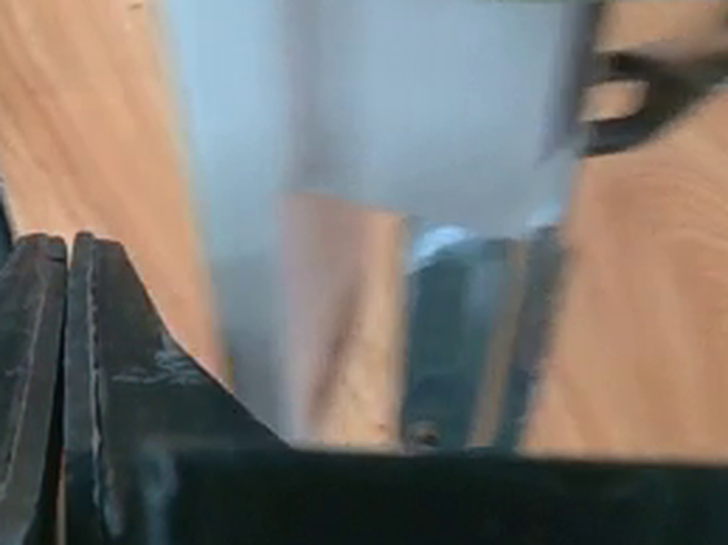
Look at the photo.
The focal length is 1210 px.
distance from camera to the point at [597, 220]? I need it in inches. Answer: 13.5 inches
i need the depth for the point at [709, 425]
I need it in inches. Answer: 13.0 inches
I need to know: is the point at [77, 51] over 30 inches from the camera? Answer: No
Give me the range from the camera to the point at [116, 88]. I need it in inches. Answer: 14.4 inches
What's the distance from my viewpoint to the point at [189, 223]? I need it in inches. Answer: 13.9 inches
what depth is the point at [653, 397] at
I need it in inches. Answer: 13.1 inches
